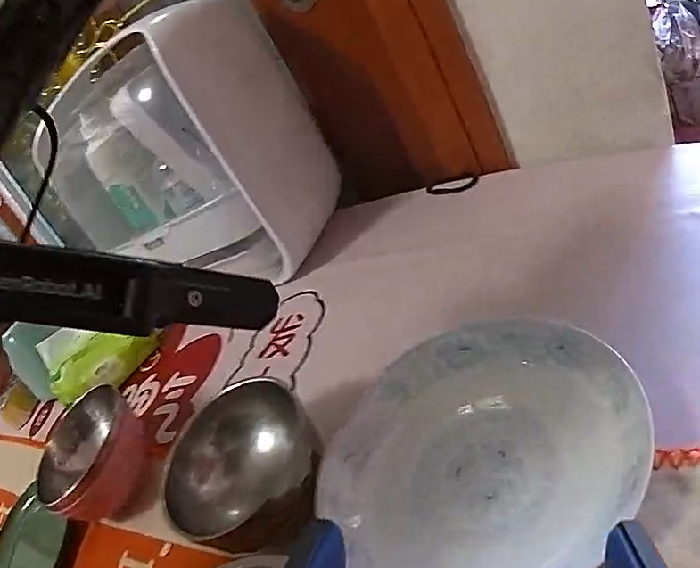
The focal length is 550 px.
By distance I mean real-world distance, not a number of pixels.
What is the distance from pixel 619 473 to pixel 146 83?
46.4 centimetres

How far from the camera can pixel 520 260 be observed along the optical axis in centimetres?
38.8

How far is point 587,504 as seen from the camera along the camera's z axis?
222mm

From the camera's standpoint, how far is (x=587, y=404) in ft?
0.85

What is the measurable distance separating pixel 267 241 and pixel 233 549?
0.992 ft

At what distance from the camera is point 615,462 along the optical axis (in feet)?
0.74

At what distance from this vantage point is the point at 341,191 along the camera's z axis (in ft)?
2.03

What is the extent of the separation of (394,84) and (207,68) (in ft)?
0.58

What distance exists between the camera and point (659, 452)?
0.730 feet

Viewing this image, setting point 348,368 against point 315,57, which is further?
point 315,57

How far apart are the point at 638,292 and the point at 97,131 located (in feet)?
1.75

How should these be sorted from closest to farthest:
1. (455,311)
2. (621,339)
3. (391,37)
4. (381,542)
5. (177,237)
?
(381,542)
(621,339)
(455,311)
(391,37)
(177,237)

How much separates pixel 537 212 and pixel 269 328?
10.00 inches

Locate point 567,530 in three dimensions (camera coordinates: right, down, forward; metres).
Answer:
(0.098, 0.113, 0.218)

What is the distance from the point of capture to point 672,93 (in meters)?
1.31

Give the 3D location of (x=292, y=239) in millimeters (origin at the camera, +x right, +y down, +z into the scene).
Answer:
(-54, -42, 506)

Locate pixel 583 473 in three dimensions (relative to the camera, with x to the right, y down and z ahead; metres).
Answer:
(0.112, 0.091, 0.235)

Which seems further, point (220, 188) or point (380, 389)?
point (220, 188)

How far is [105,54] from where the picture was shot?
478 millimetres

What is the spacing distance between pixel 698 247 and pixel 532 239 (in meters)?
0.13

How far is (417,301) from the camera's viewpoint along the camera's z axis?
1.351ft

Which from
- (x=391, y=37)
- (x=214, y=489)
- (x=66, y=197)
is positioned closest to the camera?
(x=214, y=489)

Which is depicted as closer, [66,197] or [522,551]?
[522,551]
